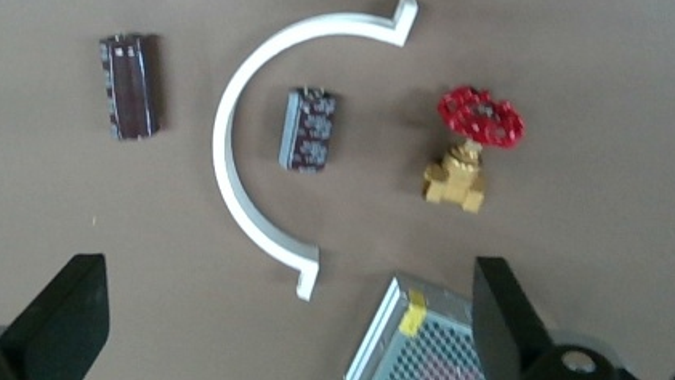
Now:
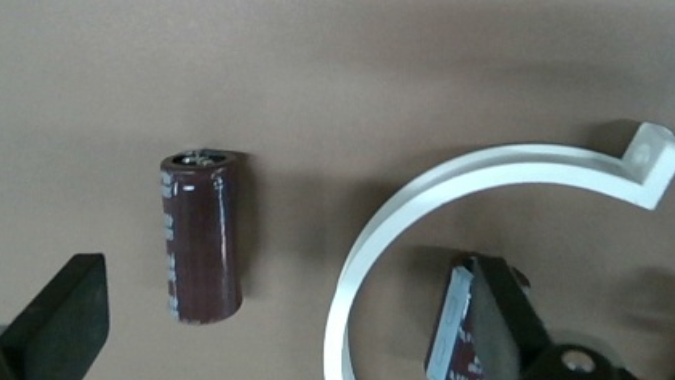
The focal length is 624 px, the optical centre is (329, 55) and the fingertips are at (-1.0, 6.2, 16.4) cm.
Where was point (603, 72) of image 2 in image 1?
out of view
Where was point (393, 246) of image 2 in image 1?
[253, 80]
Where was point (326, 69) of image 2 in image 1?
out of view
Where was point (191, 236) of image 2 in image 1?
[123, 83]
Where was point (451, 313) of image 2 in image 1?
[290, 120]
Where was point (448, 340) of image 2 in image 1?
[289, 136]
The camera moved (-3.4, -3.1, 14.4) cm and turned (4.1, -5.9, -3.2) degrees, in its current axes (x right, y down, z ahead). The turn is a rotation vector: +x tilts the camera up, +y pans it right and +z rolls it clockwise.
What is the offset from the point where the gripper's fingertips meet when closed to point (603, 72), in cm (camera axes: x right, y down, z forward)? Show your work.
Same point in image 1: out of view, so can't triangulate
Depth ≈ 23.9 cm
Right of the camera = (x − centre x) × depth ÷ focal length = (603 − 329) × 23.9 ÷ 624 = 10.5 cm
Down from the camera = (y − centre y) × depth ÷ focal length = (72 − 55) × 23.9 ÷ 624 = 0.7 cm
From the fingertips = (right, down, depth) − fingertips = (10.5, 0.7, 23.9) − (-1.0, 6.2, 16.4) = (11.5, -5.5, 7.5) cm
Would the fingertips close on that exact spot? no
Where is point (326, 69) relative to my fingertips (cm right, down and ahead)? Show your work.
Same point in image 1: out of view, so can't triangulate
Depth ≈ 25.2 cm
Right of the camera = (x − centre x) × depth ÷ focal length = (326 − 329) × 25.2 ÷ 624 = -0.1 cm
Down from the camera = (y − centre y) × depth ÷ focal length = (69 − 55) × 25.2 ÷ 624 = 0.6 cm
From the fingertips = (right, down, depth) − fingertips = (-0.1, 0.6, 25.2) − (-1.0, 6.2, 16.4) = (0.9, -5.6, 8.8) cm
Would the fingertips close on that exact spot? no
